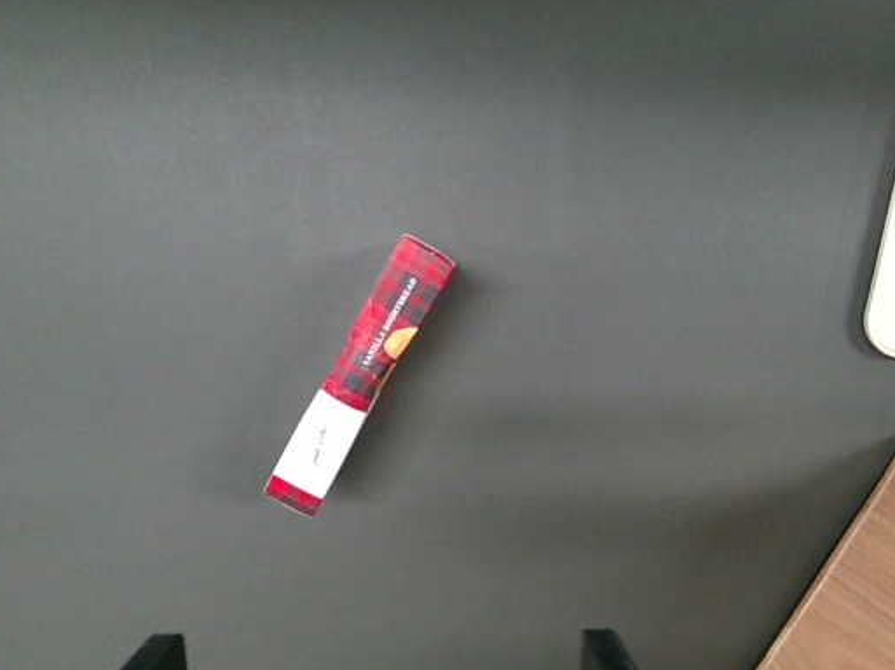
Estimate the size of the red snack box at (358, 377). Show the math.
Real size ≈ 22.1 cm
Opposite edges: (288, 507), (430, 247)
Apparent size = sqrt((430 - 288)^2 + (507 - 247)^2) = 296 px
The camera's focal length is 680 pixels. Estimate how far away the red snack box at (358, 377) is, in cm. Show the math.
Distance = focal length * real size / apparent size = 680 * 22.1 / 296 = 50.8 cm
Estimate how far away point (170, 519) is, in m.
0.582
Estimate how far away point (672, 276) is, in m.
0.535
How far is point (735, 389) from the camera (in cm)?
56.0
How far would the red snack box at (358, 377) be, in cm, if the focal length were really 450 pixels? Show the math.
Distance = focal length * real size / apparent size = 450 * 22.1 / 296 = 33.6 cm
